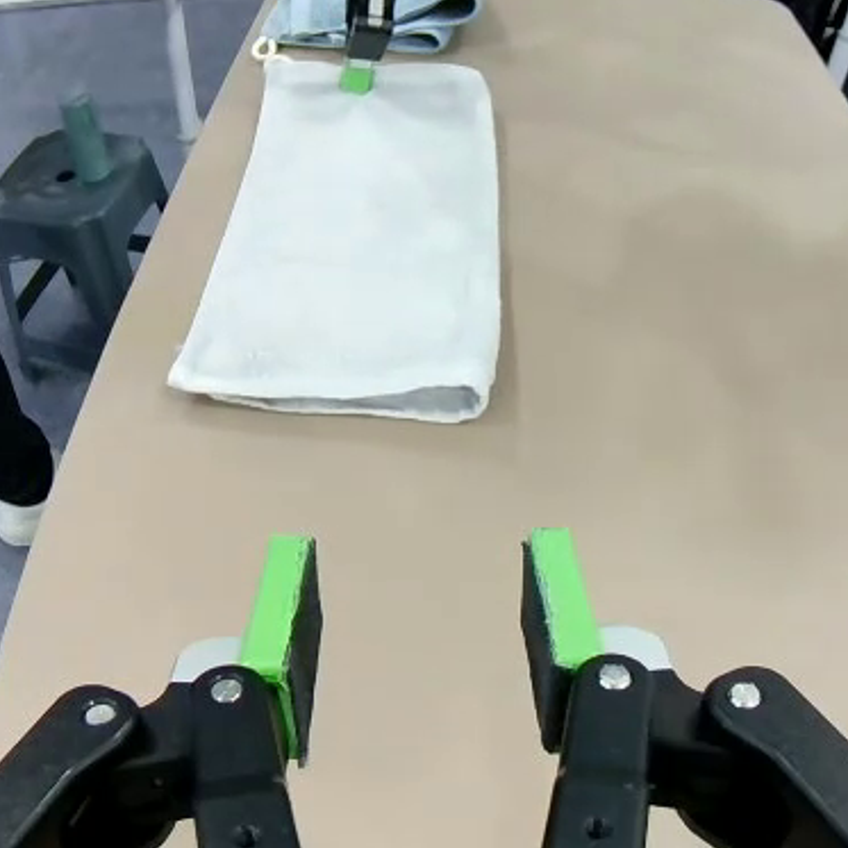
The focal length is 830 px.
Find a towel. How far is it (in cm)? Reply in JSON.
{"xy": [348, 301], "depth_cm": 51.9}
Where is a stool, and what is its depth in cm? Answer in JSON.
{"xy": [51, 219], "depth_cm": 127.3}
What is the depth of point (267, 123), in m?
0.648
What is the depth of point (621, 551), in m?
0.411
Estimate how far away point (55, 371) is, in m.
1.603
